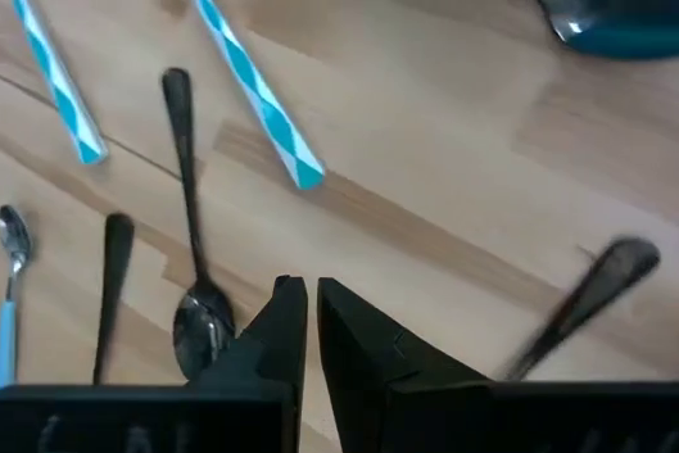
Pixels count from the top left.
Question: displacement to the blue-striped handles near x=256, y=91, fingertip origin, gripper axes
Use metres.
Answer: Left: 0.022 meters, up: 0.047 meters, forward: 0.115 meters.

Question: For alignment with the dark spoon near x=191, y=244, what lateral step should the arm take in metres?
Answer: Left: 0.060 meters.

Question: What is the depth gap between the gripper fingertips and the dark spoon near x=191, y=244, along the approach direction only in metres?
Answer: Roughly 0.122 meters.

